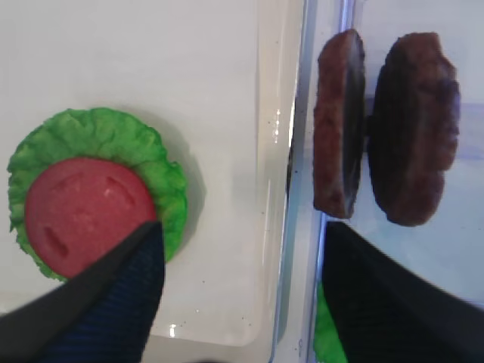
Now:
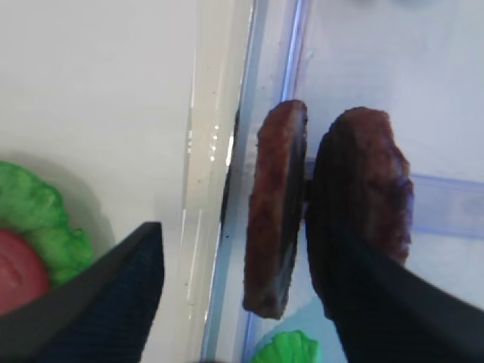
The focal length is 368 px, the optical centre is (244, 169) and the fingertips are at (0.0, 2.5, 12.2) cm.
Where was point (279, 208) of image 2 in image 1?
[340, 113]
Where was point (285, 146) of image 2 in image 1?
[342, 62]
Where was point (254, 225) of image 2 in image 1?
[319, 131]
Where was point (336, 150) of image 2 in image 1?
[391, 76]
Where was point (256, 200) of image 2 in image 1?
[320, 110]
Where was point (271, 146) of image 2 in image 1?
[330, 64]
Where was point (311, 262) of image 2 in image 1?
[373, 185]
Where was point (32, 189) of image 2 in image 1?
[137, 131]
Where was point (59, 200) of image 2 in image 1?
[158, 138]
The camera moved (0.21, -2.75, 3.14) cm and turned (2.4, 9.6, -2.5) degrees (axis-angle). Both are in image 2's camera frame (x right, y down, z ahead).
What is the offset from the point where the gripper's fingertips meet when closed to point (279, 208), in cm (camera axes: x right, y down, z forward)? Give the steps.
Same point in image 1: (340, 113)
Lens distortion: small
Corrected for the turn = (340, 113) rotated by (-2.4, -9.6, 2.5) degrees = (278, 133)
Parallax in y = 133 - 208 = -75 px
Pixels from centre = 133 - 169 = -36 px
Depth = (focal length * move down - pixels from centre * move ahead) / parallax = (368 * (-2.75) - (-36) * 3.14) / (-75) = (-1012 - (-113.04)) / (-75) = -898.96 / (-75) = 12.0 cm
Right of the camera = (x - centre x) * depth / focal length = (279 - 244) * 12.0 / 368 = 1.1 cm
Down from the camera = (y - centre y) * depth / focal length = (208 - 169) * 12.0 / 368 = 1.3 cm
From the fingertips = (right, down, depth) - fingertips = (1.1, 1.3, 12.0) - (0.0, 2.5, 12.2) = (1.1, -1.2, -0.2) cm
Between the fingers? maybe
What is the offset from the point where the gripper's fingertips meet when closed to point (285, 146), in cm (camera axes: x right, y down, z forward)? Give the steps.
Same point in image 1: (342, 62)
Lens distortion: small
Corrected for the turn = (342, 62) rotated by (-2.4, -9.6, 2.5) degrees = (282, 84)
Parallax in y = 84 - 146 = -62 px
Pixels from centre = 84 - 169 = -85 px
Depth = (focal length * move down - pixels from centre * move ahead) / parallax = (368 * (-2.75) - (-85) * 3.14) / (-62) = (-1012 - (-266.9)) / (-62) = -745.1 / (-62) = 12.0 cm
Right of the camera = (x - centre x) * depth / focal length = (285 - 244) * 12.0 / 368 = 1.3 cm
Down from the camera = (y - centre y) * depth / focal length = (146 - 169) * 12.0 / 368 = -0.8 cm
From the fingertips = (right, down, depth) - fingertips = (1.3, -0.8, 12.0) - (0.0, 2.5, 12.2) = (1.3, -3.3, -0.2) cm
Between the fingers? no
